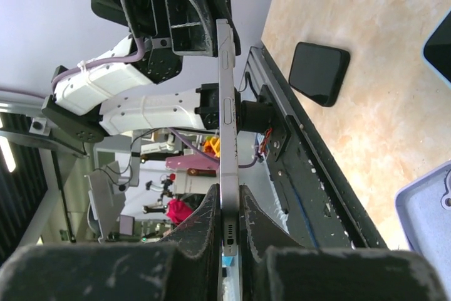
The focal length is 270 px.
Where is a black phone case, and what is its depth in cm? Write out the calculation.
Location: (325, 100)
Edges: (308, 97), (325, 46)
Apparent size = √((325 − 308)² + (97 − 46)²) = 54 px
True size ≈ 7.5 cm
Depth = focal length × true size ÷ apparent size = 270 × 7.5 ÷ 54 = 37.5 cm
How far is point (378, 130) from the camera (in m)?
0.28
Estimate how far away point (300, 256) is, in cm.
3.3
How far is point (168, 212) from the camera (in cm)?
295.7
